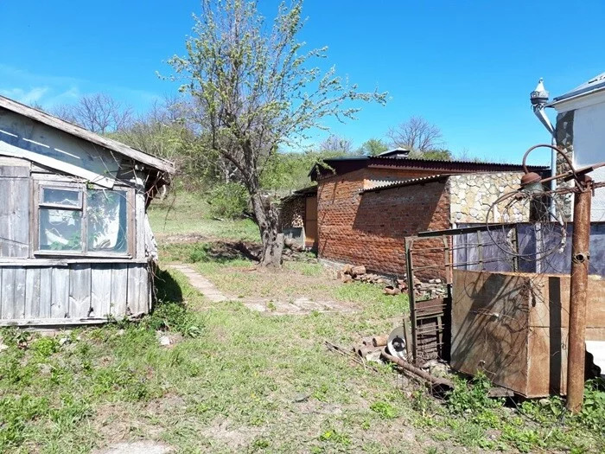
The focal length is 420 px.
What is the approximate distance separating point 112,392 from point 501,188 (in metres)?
10.1

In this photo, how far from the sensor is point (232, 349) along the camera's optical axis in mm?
6285

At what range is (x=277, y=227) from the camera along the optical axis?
16297 mm

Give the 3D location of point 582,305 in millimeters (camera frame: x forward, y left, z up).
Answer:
(4219, -2803, -786)

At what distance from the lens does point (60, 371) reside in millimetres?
5062

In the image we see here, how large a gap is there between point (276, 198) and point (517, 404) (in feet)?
49.3

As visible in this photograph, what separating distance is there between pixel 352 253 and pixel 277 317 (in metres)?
6.80

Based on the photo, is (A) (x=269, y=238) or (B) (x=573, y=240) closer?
(B) (x=573, y=240)

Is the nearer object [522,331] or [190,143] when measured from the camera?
[522,331]

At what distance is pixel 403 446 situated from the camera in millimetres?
3752

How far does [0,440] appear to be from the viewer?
3.59 m

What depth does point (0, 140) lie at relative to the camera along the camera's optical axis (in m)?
6.15

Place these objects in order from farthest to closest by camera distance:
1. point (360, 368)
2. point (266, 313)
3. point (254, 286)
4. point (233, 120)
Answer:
1. point (233, 120)
2. point (254, 286)
3. point (266, 313)
4. point (360, 368)

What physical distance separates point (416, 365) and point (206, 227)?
67.4 ft

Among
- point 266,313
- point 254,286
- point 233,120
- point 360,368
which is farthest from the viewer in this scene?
point 233,120

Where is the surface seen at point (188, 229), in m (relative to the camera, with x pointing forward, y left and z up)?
(23.52, 6.33, -0.14)

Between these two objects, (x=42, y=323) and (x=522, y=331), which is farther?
(x=42, y=323)

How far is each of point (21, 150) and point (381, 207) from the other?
9562 mm

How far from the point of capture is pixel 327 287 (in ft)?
40.8

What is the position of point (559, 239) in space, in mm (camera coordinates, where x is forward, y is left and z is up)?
(8312, -5063, -238)

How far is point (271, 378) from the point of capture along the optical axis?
525cm

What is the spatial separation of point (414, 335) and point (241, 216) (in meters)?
22.1

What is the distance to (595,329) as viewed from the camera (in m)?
5.00
